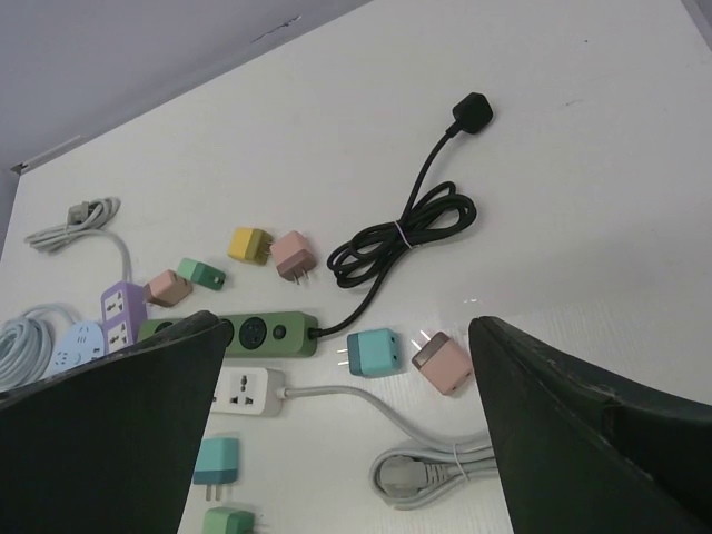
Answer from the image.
From the camera's perspective, is 'to the right of the teal plug located at (374, 355)' a wrong description of where the white power strip located at (246, 389) is?
Answer: yes
Suppose the white power strip located at (246, 389) gets nudged to the left in the picture; would it end up more centred?
Answer: no
Which direction in the picture, right or left, would the green power strip located at (278, 334) travel if it were pushed directly away from the gripper?
Answer: left
Would shifting the gripper to the right, as the camera sees it, shrink its sideways misalignment with the pink plug located at (290, 250)?
Answer: no
If the image were displayed upside down on a monitor, which of the white power strip located at (246, 389) or the pink plug located at (290, 250) would a viewer see further up the screen?
Answer: the white power strip
